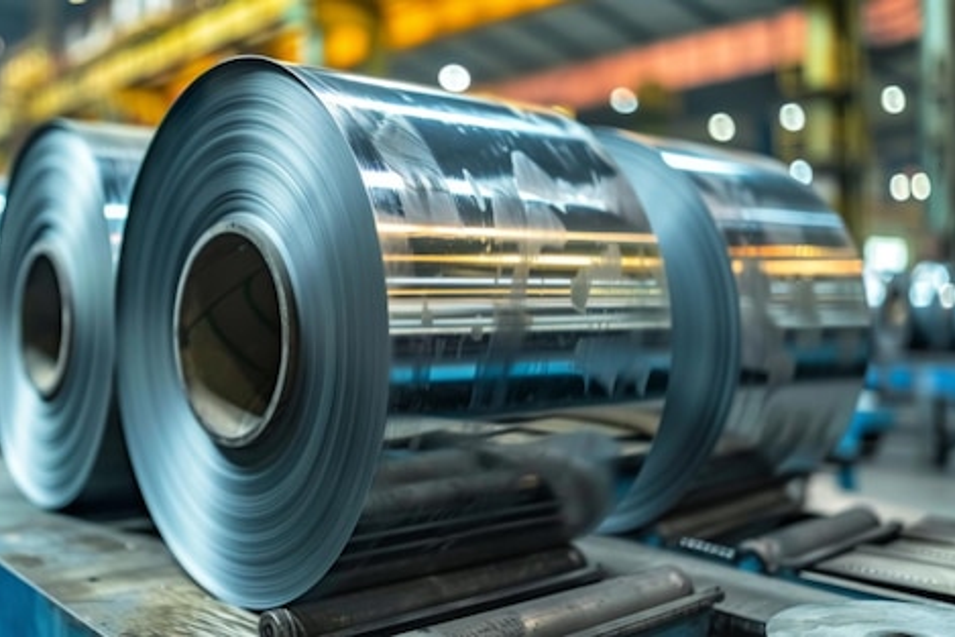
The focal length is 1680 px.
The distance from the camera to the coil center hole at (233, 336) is 386 centimeters.
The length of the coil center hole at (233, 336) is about 50 centimeters.
